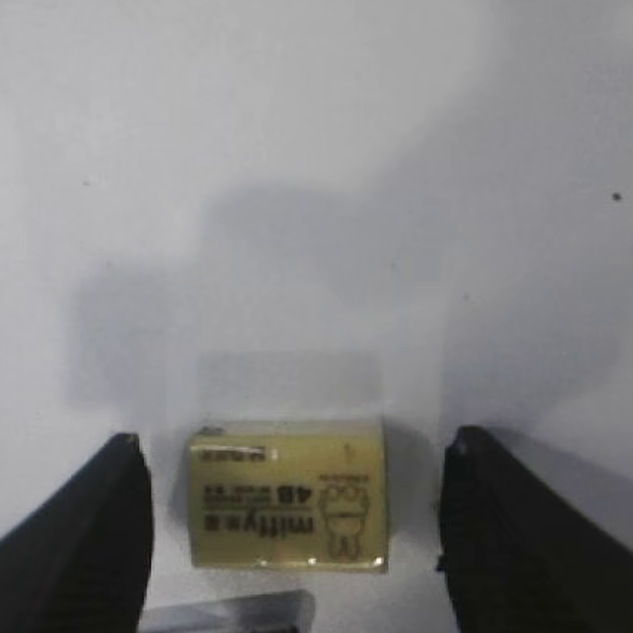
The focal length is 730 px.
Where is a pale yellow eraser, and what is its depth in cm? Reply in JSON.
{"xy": [288, 494], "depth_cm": 11.4}
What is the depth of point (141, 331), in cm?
12.8
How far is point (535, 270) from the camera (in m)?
0.118
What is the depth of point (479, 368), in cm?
12.0
